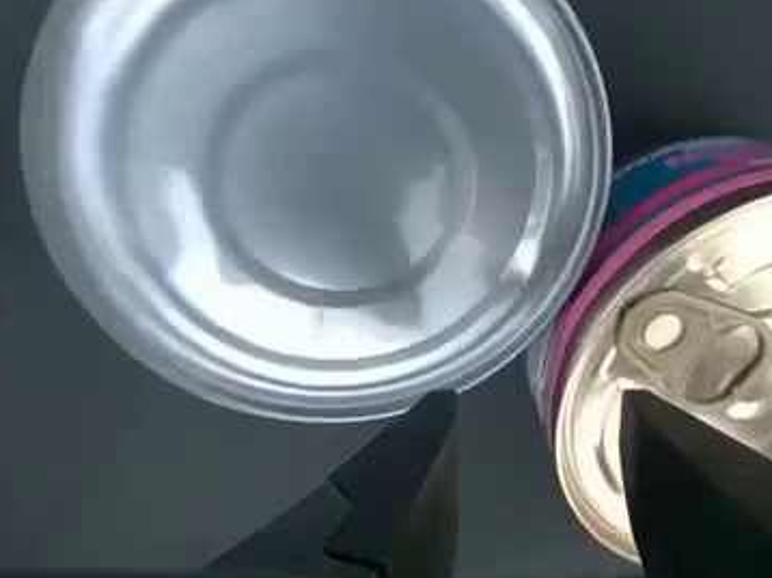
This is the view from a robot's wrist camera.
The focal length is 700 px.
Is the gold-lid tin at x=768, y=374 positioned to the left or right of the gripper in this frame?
Right.
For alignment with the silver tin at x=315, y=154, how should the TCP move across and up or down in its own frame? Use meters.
0.032 meters to the left and 0.042 meters up.
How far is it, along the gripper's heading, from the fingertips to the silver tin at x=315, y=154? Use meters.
0.006 meters.
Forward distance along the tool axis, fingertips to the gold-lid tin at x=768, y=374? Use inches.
0.6 inches.
